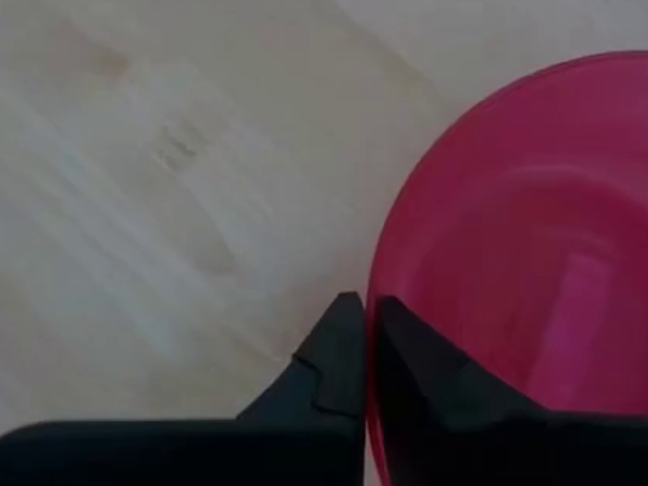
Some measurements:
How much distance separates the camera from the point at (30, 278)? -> The camera is 15.0 centimeters from the point at (30, 278).
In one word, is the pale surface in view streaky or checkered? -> Streaky
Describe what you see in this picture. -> Your dark gripper fingers are on either side of the rim of a shiny pink bowl or dish, which sits on a pale, streaky surface that looks like wood.
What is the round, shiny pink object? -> A bowl or dish
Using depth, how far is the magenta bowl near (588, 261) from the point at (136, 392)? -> 13.5 centimeters or so.
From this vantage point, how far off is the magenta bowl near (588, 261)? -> 14.2 centimeters.
